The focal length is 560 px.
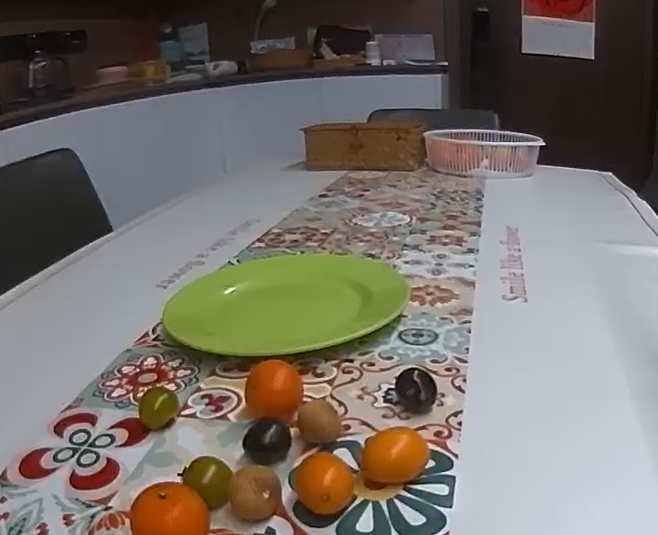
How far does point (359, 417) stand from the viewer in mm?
351

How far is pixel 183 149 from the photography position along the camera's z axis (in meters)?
1.986

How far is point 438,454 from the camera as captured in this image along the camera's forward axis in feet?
1.017

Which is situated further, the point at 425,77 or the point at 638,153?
the point at 638,153

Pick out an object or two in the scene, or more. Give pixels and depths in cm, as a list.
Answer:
- empty green plate [287,305]: 52.0 cm

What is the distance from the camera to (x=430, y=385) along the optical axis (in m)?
0.347

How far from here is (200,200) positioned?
3.443 feet

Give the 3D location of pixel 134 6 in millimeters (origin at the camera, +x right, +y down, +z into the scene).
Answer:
(-888, -1216, 2266)

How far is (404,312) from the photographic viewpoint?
1.644ft

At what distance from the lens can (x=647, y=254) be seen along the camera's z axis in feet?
2.132

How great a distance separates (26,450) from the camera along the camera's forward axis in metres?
0.339

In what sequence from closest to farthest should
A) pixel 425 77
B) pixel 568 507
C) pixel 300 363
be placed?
pixel 568 507 → pixel 300 363 → pixel 425 77

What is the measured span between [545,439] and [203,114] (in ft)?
6.675

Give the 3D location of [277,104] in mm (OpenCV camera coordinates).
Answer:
(-214, -666, 2220)

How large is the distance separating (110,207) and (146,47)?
1210mm

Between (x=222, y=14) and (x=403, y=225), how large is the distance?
208.7cm

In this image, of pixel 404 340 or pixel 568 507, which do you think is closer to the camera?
pixel 568 507

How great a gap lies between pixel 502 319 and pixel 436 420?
6.68 inches
